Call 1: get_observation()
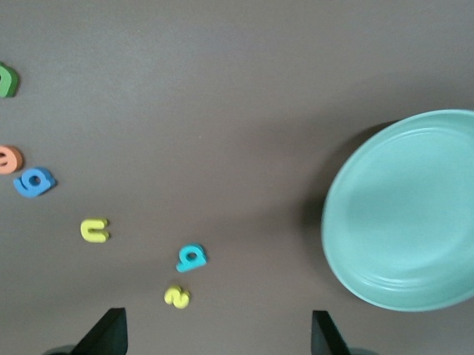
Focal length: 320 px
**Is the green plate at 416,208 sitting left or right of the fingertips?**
right

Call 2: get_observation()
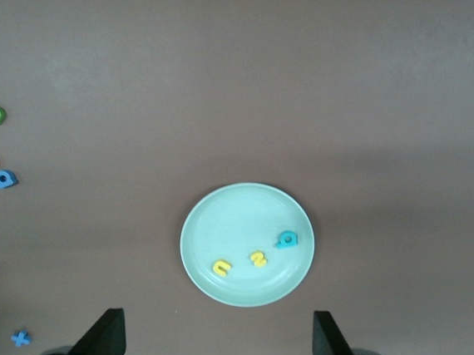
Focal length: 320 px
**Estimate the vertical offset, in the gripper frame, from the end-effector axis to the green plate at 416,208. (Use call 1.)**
up 0.035 m

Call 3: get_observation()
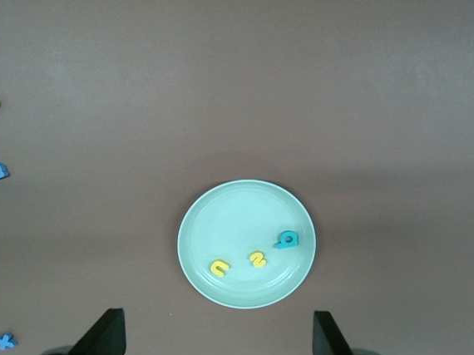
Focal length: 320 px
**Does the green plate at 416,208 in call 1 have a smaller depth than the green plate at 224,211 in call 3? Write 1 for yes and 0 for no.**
1

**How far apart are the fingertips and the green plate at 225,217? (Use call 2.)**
around 0.322 m

